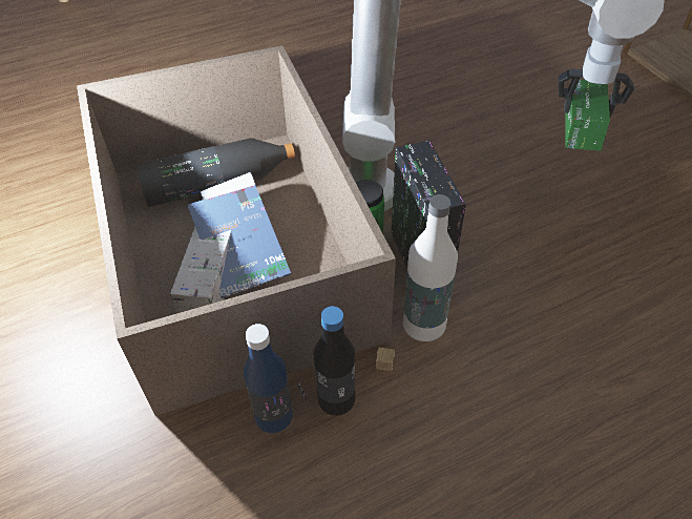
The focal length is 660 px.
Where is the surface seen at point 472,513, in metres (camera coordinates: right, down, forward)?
(0.181, 0.364, 0.955)

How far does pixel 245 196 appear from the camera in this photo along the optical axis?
48.93 inches

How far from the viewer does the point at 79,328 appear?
1.17 metres

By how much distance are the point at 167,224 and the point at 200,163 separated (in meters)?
0.14

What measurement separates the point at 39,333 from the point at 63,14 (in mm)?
1079

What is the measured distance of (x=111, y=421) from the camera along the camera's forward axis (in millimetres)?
1058

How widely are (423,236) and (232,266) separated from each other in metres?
0.38

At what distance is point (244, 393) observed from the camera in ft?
3.56

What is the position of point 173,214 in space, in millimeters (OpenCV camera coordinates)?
(-344, -90, 1342)

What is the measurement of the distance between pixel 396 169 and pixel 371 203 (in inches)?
2.94

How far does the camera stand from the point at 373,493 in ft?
3.20

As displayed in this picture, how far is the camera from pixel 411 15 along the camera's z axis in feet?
6.00

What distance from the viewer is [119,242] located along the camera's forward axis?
3.658 feet

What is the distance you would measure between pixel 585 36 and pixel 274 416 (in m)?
1.35

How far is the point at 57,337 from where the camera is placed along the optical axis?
1.16 meters

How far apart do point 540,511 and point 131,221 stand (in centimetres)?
91.1

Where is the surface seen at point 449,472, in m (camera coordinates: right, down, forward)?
(0.155, 0.317, 0.994)

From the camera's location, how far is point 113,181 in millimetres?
1317
